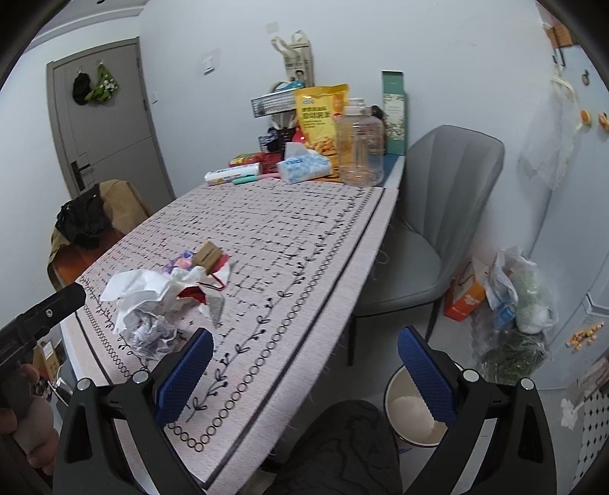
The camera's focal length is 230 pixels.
(1) Please determine whether the spot at pixel column 278, row 147 is closer to the camera than the spot at pixel column 128, row 151. Yes or no?
Solution: Yes
(2) Compare the depth of the spot at pixel column 233, row 180 and the spot at pixel column 257, row 264. Which is farther? Tell me briefly.
Solution: The spot at pixel column 233, row 180, I'd say.
(3) I want to know how far the spot at pixel column 279, row 189 is from the camera. Answer in a sentence.
Solution: It's 0.609 m away.
(4) Depth of the spot at pixel column 496, row 350 from the viewer? Tell me briefly.
Solution: Estimated at 0.660 m.
(5) How far is it from the spot at pixel column 143, row 139 over to the spot at pixel column 233, row 180? Tell me briefly.
Solution: Best guess: 1.507 m.
